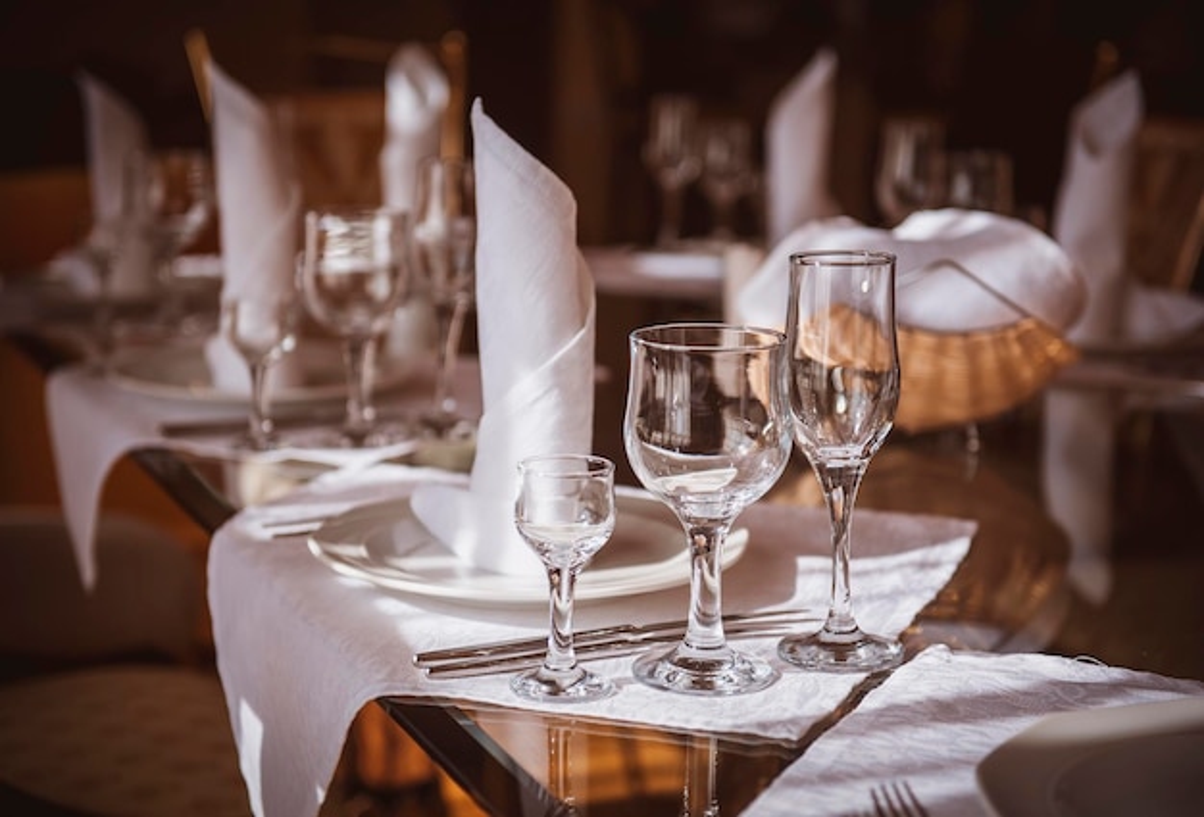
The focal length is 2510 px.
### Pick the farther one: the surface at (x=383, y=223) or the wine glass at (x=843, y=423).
surface at (x=383, y=223)

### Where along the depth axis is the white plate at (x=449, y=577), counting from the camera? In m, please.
1.32

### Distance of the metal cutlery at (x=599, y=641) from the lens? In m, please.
1.25

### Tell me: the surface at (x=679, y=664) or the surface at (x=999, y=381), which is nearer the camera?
surface at (x=679, y=664)

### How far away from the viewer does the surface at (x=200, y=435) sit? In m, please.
1.74

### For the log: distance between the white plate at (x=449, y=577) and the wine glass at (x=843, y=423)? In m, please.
0.23

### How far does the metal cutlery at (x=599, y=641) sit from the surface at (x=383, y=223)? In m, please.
0.55

